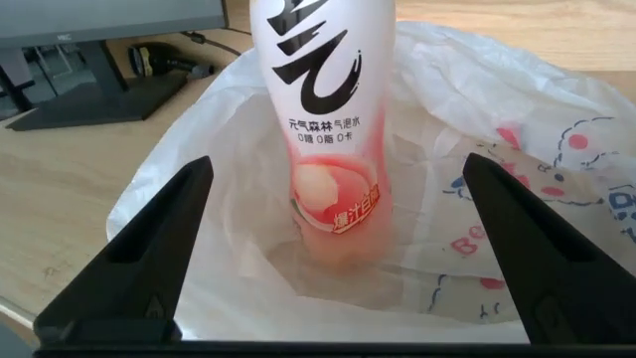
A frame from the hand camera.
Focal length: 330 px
**How far are the point at column 55, row 138 and the point at column 114, row 184 from each other? Give it in cm.**
20.9 centimeters

**The point at column 70, row 167 is how far from the camera? Give it in cm.**
38.1 centimeters

**Compute the norm of the vector from the point at column 452, row 121 to the point at column 581, row 47. Give it in cm.**
28.1 centimeters

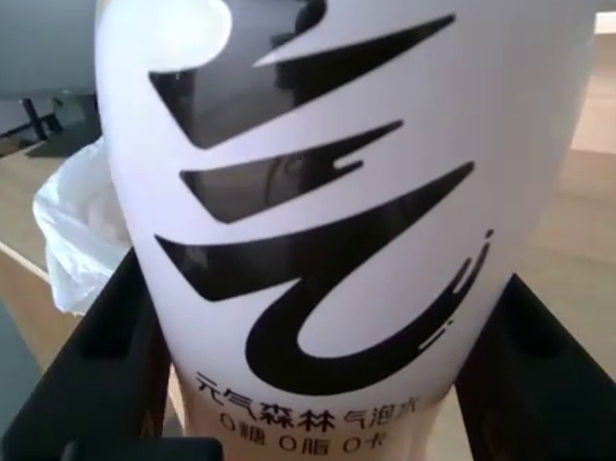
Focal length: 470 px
**How far are the point at column 537, row 182 and the point at column 241, row 10 from each other? Give it in cm.**
4.4 centimeters

**The point at column 241, row 10 is how far from the camera? Give it in cm.**
5.0 centimeters

**Compute the norm of the vector from the point at column 364, row 332 to the point at column 574, row 427. Give it in cm.**
3.3 centimeters

